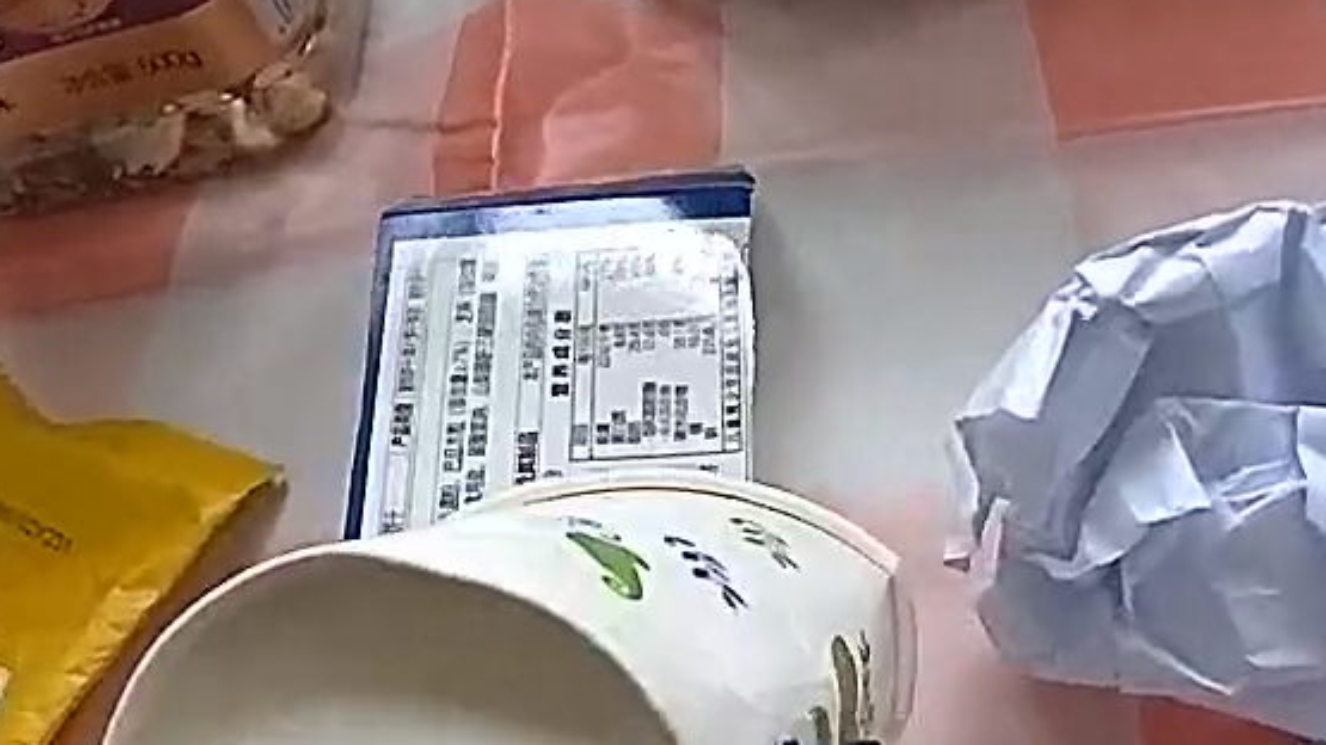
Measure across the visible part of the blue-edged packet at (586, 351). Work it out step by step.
Actual size: about 5.6 cm
Edge pixels: (363, 373), (753, 335)
Apparent size = sqrt((753 - 363)^2 + (373 - 335)^2) = 392 px
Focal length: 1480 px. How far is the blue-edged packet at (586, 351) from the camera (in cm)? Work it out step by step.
Depth = focal length * actual size / apparent size = 1480 * 5.6 / 392 = 21.1 cm
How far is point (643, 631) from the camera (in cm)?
11.1
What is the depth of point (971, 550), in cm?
16.6
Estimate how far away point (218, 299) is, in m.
0.272
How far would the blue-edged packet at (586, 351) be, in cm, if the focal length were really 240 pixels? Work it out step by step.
Depth = focal length * actual size / apparent size = 240 * 5.6 / 392 = 3.4 cm
